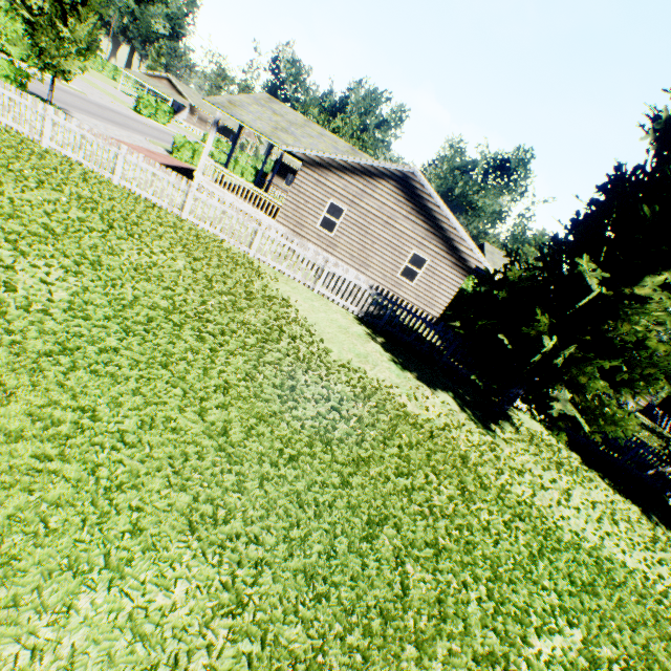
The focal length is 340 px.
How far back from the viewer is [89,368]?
3885 mm

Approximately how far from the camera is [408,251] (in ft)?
57.1

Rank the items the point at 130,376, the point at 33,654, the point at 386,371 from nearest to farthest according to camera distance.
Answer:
1. the point at 33,654
2. the point at 130,376
3. the point at 386,371

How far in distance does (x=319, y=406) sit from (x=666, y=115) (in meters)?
8.97

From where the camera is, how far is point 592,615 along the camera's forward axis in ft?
15.6

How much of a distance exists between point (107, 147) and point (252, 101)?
11.5 m

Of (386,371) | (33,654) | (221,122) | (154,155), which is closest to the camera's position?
(33,654)

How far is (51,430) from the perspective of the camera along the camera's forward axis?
3.00m

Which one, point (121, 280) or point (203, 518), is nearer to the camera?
point (203, 518)

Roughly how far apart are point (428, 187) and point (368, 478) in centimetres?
1494

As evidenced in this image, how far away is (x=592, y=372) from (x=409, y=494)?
4729 millimetres

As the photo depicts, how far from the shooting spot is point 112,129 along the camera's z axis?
2495 cm

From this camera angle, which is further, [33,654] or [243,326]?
[243,326]

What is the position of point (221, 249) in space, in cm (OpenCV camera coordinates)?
(-338, -257, 996)

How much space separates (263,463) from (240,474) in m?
0.41

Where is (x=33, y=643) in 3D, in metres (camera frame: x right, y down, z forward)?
(-1.77, 1.80, 1.96)

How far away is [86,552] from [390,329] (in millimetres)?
9676

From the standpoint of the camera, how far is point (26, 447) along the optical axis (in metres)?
2.82

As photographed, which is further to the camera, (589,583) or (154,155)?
(154,155)

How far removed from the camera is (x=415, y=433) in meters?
6.45

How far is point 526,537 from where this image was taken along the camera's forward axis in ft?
18.0

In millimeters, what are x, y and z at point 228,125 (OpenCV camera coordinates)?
(-22862, -44721, 71375)

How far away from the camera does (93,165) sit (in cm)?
1073
